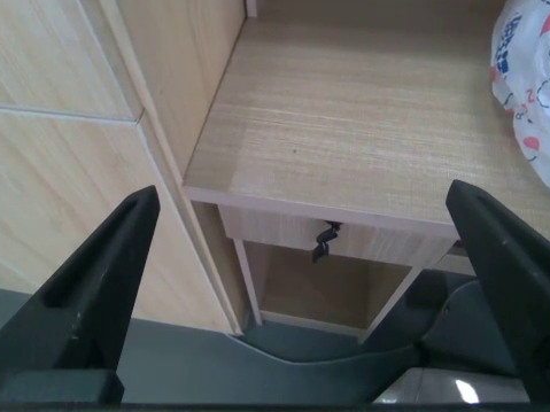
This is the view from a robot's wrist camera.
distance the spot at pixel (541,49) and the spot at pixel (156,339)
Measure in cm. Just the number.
102.1
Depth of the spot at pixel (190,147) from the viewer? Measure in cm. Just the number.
42.8
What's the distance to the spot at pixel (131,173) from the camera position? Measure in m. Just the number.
0.386
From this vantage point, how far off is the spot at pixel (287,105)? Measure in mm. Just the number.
483
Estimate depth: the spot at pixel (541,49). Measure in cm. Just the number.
38.0
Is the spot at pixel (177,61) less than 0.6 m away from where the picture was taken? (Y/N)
Y
